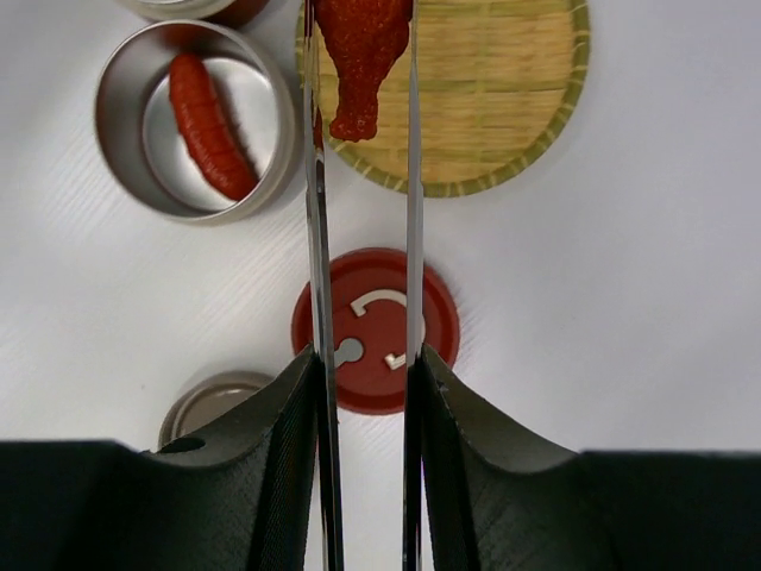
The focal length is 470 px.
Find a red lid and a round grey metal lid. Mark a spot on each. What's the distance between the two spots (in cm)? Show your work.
Red lid: pixel (369, 278), depth ≈ 31.6 cm
Round grey metal lid: pixel (220, 393), depth ≈ 33.5 cm
Gap across the image ≈ 13.5 cm
Depth gap = 33.5 − 31.6 = 1.9 cm
Straight-line distance = √(gap across the image² + depth gap²) = √(13.5² + 1.9²) = 13.6 cm
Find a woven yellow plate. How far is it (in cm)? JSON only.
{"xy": [501, 64], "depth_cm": 29.1}
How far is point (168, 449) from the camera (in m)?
0.068
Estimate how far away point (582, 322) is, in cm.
32.7
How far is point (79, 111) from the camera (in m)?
0.313
